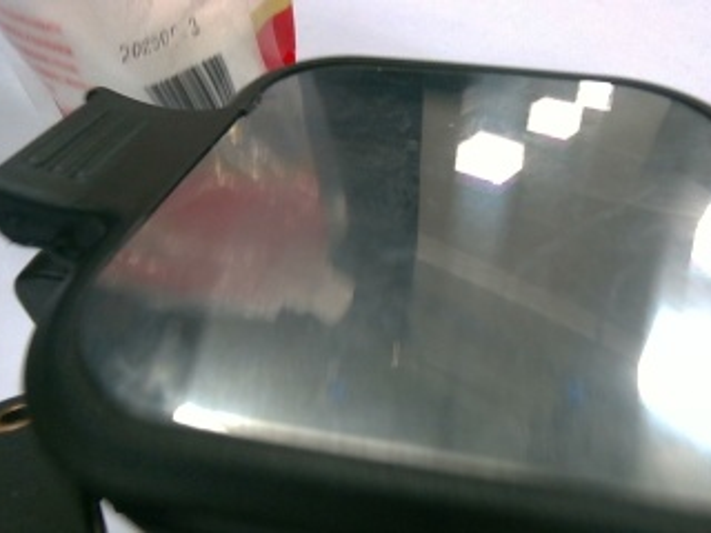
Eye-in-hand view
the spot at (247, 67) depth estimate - 15.5cm
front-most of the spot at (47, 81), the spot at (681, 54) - the spot at (47, 81)
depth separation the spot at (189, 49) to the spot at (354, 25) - 12.9cm
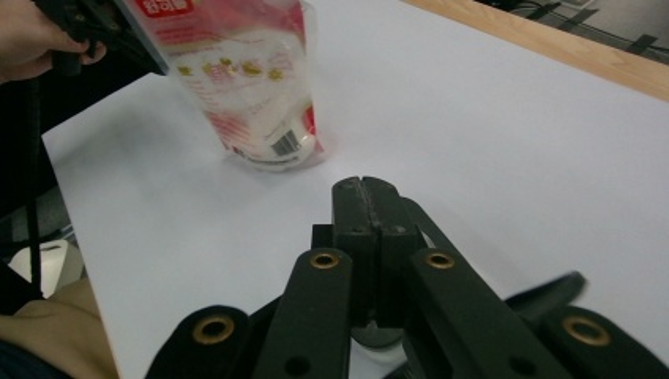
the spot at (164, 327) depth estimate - 28.2cm
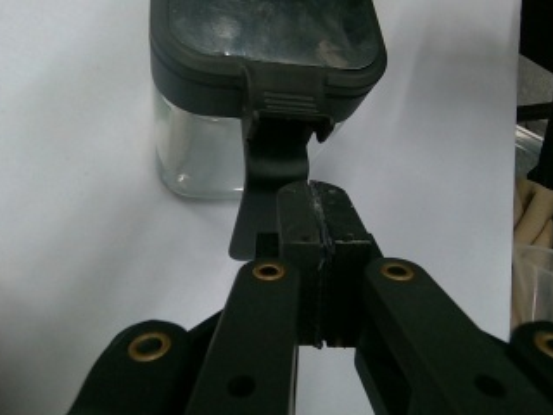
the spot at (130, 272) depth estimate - 15.7cm
